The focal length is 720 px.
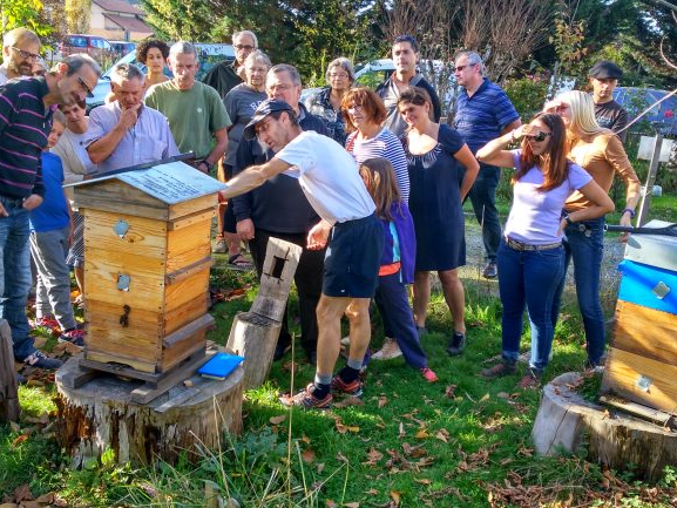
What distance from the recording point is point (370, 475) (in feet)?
14.1

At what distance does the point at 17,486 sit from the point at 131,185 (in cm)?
180

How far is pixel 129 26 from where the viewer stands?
68735 millimetres

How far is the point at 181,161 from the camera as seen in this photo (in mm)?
4452

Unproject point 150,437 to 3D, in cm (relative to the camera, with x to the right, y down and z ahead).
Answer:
(-102, 100, 394)

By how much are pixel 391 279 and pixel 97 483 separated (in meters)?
2.49

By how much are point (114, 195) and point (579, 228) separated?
10.8 feet

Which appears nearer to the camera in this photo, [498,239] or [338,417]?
[338,417]

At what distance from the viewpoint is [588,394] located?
4.43m

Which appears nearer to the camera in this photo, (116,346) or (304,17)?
(116,346)

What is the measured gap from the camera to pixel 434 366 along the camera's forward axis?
577 cm

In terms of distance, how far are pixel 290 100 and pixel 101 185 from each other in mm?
2398

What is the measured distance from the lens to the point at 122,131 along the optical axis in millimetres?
5361

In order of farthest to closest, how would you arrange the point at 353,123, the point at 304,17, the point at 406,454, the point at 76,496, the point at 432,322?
the point at 304,17 > the point at 432,322 > the point at 353,123 > the point at 406,454 > the point at 76,496

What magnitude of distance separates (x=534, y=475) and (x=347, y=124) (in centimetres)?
309

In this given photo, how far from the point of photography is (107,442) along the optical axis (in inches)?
157

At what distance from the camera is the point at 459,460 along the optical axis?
4486 millimetres

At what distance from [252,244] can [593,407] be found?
111 inches

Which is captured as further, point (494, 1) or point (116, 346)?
point (494, 1)

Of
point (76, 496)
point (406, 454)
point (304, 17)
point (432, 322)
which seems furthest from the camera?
point (304, 17)

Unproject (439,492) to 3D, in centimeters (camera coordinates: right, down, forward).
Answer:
(58, 137, 414)

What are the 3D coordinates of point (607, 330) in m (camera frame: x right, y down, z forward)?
(2.35, 0.67, 6.31)

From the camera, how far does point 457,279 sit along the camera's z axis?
5.89 m
